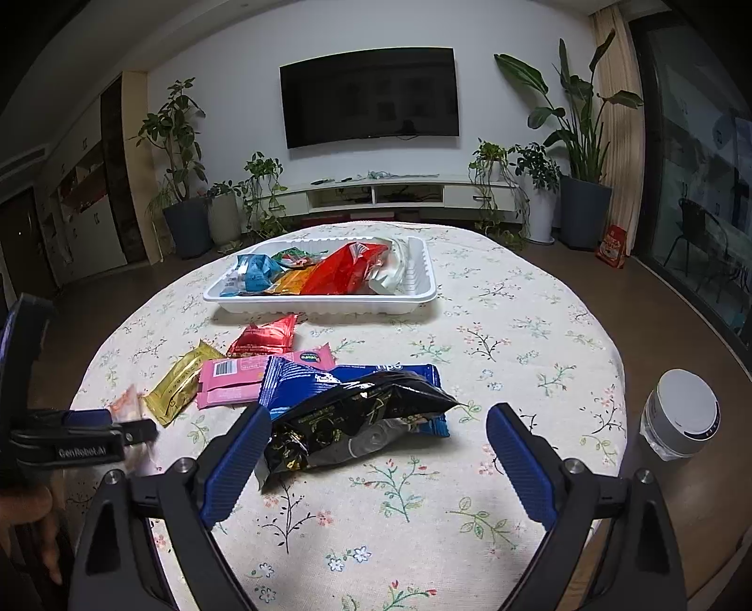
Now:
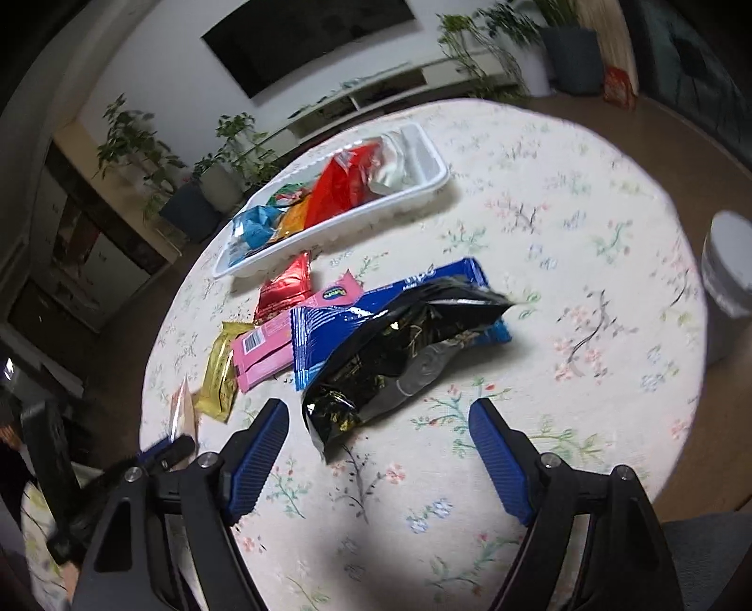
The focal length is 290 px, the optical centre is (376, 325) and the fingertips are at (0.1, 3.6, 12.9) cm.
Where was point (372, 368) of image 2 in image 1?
[332, 424]
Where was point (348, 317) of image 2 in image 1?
[321, 379]
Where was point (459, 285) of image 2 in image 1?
[422, 380]
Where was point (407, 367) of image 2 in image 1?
[361, 431]
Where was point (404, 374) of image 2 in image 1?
[357, 436]
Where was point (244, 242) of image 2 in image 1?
[242, 281]
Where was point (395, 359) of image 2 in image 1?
[351, 424]
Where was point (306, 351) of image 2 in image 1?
[273, 395]
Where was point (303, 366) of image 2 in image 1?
[267, 406]
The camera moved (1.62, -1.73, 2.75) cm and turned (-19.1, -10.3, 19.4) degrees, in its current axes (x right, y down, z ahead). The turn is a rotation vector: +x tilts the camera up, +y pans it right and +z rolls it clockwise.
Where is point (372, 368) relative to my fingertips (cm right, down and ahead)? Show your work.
Same point in image 1: (332, 424)
Lens distortion: too large to triangulate
Depth by eye ≈ 13.2 cm
Right of the camera = (x − centre x) × depth ÷ focal length = (372 − 376) × 13.2 ÷ 290 = -0.2 cm
Down from the camera = (y − centre y) × depth ÷ focal length = (368 − 325) × 13.2 ÷ 290 = 2.0 cm
From the fingertips = (right, down, depth) − fingertips = (-0.2, 2.0, 13.2) − (0.1, 3.6, 12.9) = (-0.3, -1.6, 0.3) cm
Between the fingers? maybe
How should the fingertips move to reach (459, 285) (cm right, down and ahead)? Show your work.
Same point in image 1: (422, 380)
Lens distortion: too large to triangulate
Depth by eye ≈ 12.7 cm
Right of the camera ≈ 3.8 cm
Down from the camera ≈ -1.8 cm
From the fingertips = (right, down, depth) − fingertips = (3.8, -1.8, 12.7) − (0.1, 3.6, 12.9) = (3.7, -5.4, -0.2) cm
Between the fingers? no
